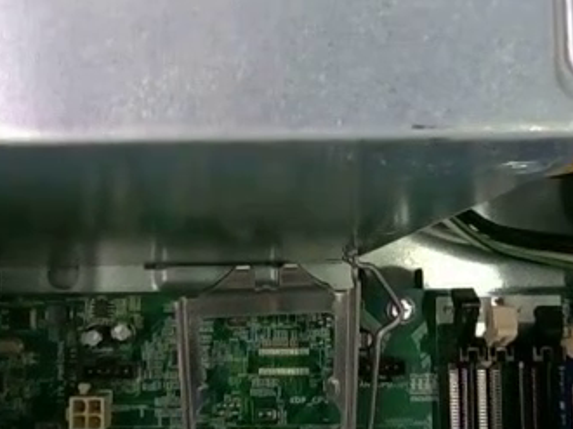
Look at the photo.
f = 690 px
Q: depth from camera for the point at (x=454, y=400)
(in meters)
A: 0.203 m
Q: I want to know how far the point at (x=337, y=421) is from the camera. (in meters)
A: 0.201 m
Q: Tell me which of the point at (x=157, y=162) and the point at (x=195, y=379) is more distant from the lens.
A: the point at (x=195, y=379)
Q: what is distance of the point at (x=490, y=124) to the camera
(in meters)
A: 0.068 m
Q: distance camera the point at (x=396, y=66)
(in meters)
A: 0.068 m
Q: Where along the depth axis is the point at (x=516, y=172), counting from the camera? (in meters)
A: 0.085 m
